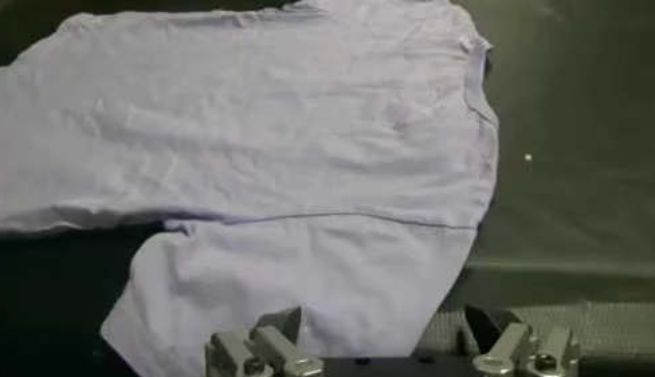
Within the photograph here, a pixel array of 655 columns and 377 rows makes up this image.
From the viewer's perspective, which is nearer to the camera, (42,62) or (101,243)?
(101,243)

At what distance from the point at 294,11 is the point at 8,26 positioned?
399 millimetres

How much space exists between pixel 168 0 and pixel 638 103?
1.975ft

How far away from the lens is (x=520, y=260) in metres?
0.258

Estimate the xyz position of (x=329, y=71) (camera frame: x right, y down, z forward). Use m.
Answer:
(0.003, -0.117, 0.454)

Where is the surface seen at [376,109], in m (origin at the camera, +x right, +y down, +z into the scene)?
(0.044, -0.070, 0.394)

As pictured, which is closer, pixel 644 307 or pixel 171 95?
pixel 644 307

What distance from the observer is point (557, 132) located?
0.343 meters

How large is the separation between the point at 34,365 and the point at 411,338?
0.695 ft

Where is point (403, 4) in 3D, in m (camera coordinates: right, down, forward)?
(0.096, -0.229, 0.557)

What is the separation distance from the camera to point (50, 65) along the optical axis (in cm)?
54.2

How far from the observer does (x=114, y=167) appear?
0.374 meters

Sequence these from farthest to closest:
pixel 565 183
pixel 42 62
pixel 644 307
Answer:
pixel 42 62, pixel 565 183, pixel 644 307

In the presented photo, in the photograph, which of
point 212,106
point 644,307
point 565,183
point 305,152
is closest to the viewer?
point 644,307

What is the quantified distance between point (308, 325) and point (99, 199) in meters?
0.198

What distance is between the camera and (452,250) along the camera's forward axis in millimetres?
268

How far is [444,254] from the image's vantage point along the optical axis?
26.6cm

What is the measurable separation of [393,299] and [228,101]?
0.893 feet

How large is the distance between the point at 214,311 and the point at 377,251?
10.2cm

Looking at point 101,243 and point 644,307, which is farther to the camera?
point 101,243

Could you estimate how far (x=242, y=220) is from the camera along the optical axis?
0.310m

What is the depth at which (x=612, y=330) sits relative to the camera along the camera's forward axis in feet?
0.712

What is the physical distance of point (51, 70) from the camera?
0.529 m
